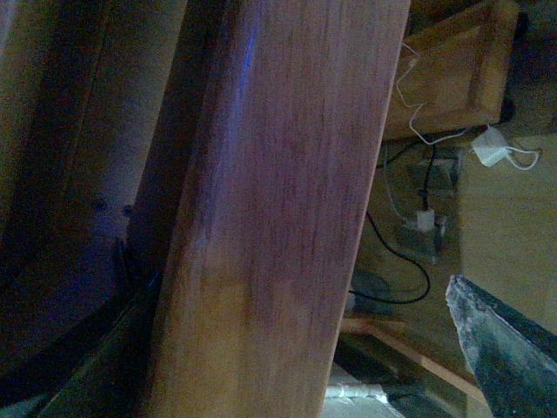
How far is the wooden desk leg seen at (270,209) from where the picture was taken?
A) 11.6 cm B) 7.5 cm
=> B)
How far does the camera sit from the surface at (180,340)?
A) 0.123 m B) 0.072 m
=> B)
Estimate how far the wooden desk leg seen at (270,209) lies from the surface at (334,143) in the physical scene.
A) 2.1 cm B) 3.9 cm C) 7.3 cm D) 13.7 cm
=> A)
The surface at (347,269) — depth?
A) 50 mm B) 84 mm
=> B)
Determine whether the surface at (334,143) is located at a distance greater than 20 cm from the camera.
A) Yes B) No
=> B)
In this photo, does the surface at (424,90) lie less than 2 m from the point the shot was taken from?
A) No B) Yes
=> B)
